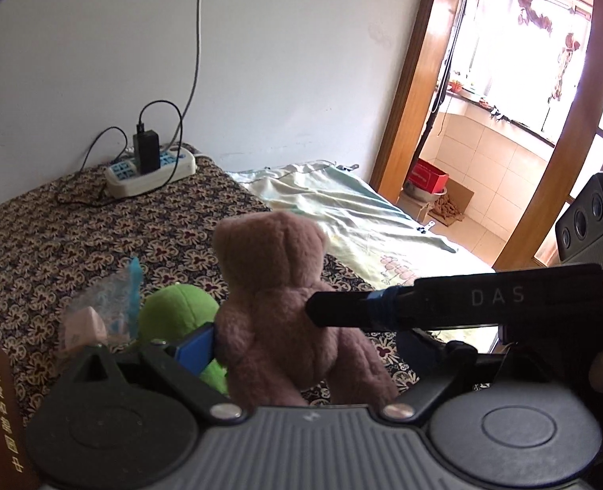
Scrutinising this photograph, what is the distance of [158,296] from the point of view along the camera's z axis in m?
0.212

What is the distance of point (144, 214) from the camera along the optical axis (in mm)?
413

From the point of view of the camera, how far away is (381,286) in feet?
1.768

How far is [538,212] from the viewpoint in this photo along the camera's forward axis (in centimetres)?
98.3

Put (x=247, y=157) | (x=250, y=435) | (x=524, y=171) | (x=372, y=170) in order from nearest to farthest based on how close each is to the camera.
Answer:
(x=250, y=435) < (x=247, y=157) < (x=372, y=170) < (x=524, y=171)

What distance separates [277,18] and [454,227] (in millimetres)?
2153

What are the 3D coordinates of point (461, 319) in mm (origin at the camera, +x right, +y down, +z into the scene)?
(56, 26, 90)

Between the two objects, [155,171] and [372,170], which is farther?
[372,170]

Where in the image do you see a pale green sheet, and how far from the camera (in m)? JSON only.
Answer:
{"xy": [344, 204], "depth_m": 0.766}

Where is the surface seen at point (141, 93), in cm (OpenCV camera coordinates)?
(-35.3, -33.2, 51.7)

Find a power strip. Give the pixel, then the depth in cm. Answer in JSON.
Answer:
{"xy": [152, 174], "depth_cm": 45.0}

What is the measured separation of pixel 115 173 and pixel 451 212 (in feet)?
8.190

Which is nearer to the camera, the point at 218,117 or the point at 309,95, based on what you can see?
the point at 218,117

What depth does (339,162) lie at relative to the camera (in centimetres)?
117.6

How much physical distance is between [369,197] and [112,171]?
654 millimetres

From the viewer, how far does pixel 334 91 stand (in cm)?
92.8

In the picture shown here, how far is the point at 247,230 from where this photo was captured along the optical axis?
5.67 inches

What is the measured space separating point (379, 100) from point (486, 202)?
1690 millimetres

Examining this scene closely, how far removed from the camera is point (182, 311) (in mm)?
204
